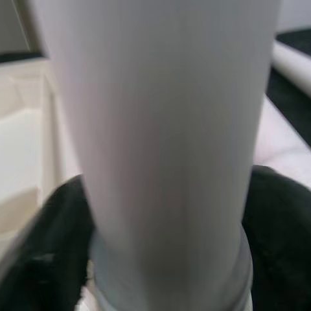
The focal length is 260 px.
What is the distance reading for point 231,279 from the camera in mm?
63

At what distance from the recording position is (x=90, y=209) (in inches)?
2.59

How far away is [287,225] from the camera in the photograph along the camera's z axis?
0.062 meters

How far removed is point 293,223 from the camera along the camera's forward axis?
2.42 inches

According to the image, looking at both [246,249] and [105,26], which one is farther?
[246,249]

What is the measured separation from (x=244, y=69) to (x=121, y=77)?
0.024 m

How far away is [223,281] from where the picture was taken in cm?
6.2

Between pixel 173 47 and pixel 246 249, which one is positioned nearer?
pixel 173 47

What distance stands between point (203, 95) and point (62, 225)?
4.2cm

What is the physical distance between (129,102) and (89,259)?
1.62 inches

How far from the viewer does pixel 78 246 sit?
0.199ft

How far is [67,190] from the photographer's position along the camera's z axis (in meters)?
0.070

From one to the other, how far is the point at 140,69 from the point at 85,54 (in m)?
0.011

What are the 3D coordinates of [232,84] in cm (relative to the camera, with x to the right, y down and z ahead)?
(1.5, -1.4, 5.1)

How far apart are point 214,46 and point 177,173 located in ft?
0.085

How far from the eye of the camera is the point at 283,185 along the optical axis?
67 millimetres

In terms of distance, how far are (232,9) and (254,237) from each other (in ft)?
0.168

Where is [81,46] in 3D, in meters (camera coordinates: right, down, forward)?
(-0.014, -0.021, 0.049)

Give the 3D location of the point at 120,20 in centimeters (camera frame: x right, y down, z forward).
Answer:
(-0.6, -2.3, 4.5)

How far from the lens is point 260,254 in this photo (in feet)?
0.211
